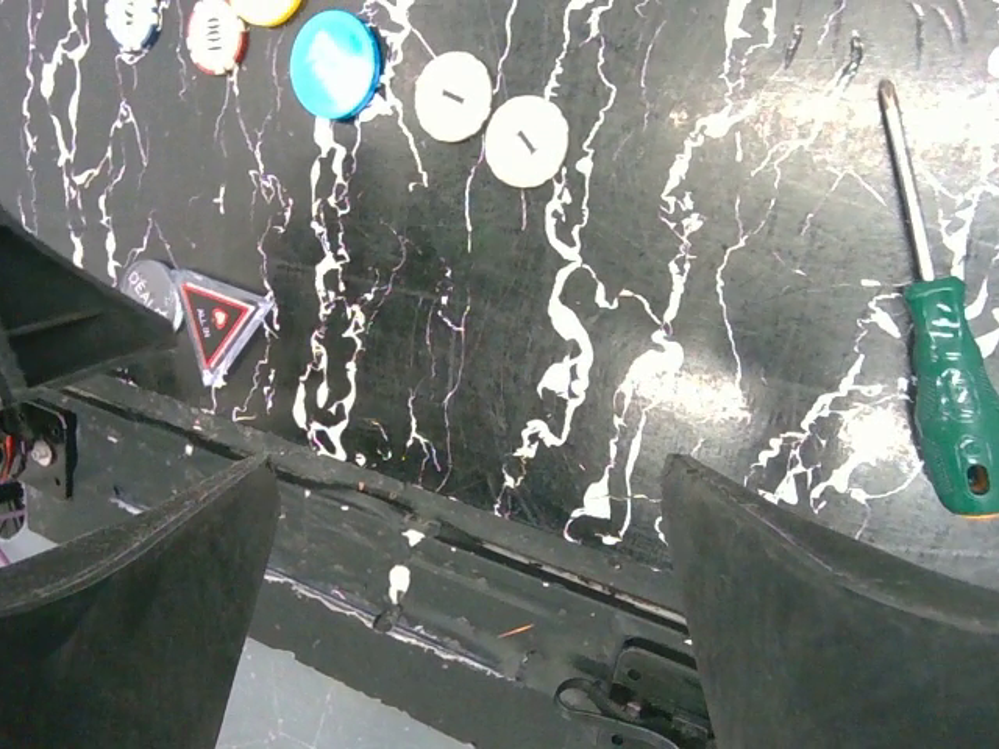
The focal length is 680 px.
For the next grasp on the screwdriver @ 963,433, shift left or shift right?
right
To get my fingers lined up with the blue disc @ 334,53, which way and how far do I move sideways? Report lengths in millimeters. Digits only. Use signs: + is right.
-65
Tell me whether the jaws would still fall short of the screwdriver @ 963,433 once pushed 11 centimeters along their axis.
nope
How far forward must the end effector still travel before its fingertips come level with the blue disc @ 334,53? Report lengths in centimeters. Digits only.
25.8
